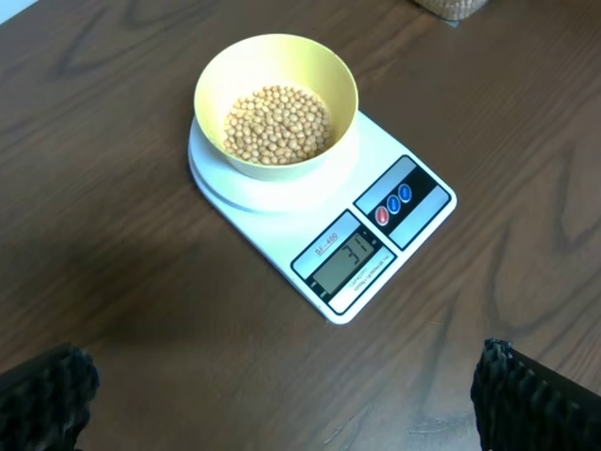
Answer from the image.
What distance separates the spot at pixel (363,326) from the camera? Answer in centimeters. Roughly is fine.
31

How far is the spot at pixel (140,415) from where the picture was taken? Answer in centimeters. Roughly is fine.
29

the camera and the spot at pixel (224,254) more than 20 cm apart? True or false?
true

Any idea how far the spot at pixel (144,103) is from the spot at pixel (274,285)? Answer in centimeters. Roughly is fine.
22

